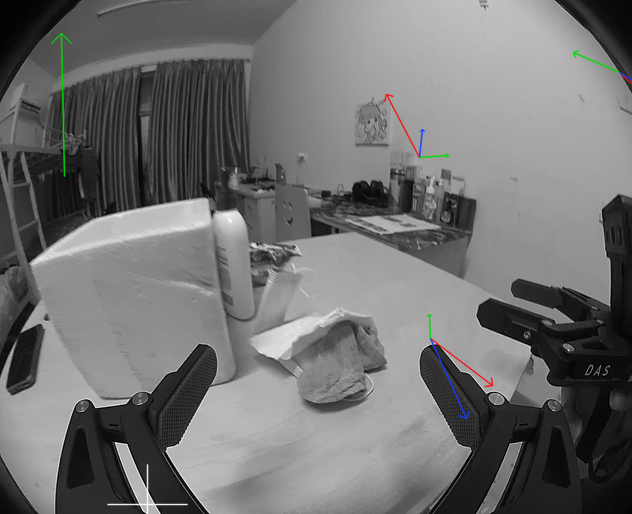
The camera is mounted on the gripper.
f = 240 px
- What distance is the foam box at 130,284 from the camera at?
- about 0.143m
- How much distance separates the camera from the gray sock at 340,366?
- about 0.208m
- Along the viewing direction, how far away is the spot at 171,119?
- about 2.416m
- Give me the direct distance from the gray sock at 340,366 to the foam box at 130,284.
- about 0.188m
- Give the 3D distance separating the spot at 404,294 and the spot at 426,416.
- about 0.246m
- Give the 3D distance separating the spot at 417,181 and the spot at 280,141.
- about 1.850m
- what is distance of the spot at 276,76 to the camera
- about 2.124m
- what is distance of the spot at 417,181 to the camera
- about 1.087m
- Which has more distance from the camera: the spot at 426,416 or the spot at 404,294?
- the spot at 404,294
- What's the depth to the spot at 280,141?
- about 2.357m
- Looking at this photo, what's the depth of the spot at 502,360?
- about 0.244m
